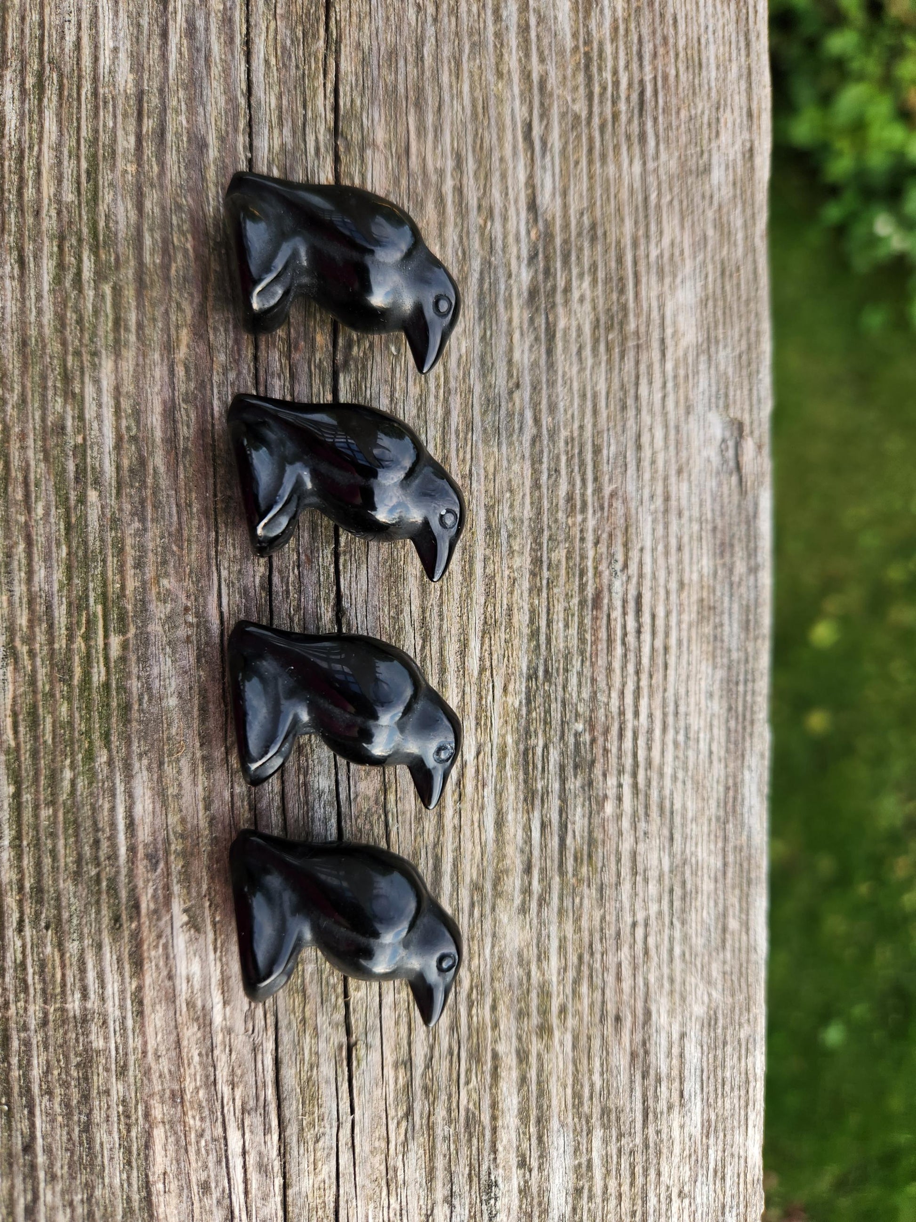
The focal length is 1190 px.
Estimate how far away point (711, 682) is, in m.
0.217
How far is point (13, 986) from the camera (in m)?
0.176
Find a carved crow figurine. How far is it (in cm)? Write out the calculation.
Location: (337, 262)
Endpoints: (225, 208), (457, 315)
Size in the image = √((457 − 225)² + (315 − 208)²) = 255 px
Physical size ≈ 3.7 cm
Distance = focal length × physical size / size in the image = 1190 × 3.7 / 255 = 17.3 cm
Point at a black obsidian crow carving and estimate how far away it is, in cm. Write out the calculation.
Location: (340, 917)
Endpoints: (232, 882), (459, 956)
Size in the image = √((459 − 232)² + (956 − 882)²) = 239 px
Physical size ≈ 3.5 cm
Distance = focal length × physical size / size in the image = 1190 × 3.5 / 239 = 17.4 cm
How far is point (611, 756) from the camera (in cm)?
21.0
